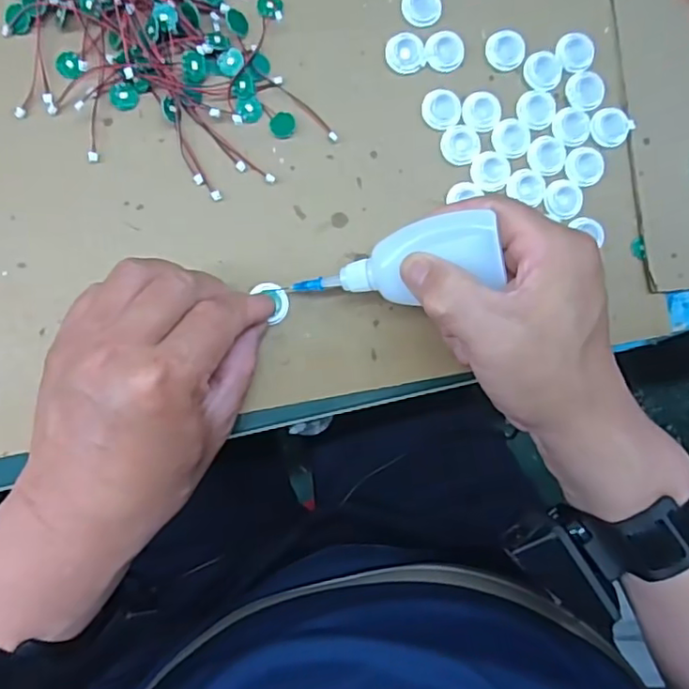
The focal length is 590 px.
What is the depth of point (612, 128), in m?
0.346
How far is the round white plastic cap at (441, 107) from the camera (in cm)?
34.3
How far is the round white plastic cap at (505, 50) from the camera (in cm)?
34.7
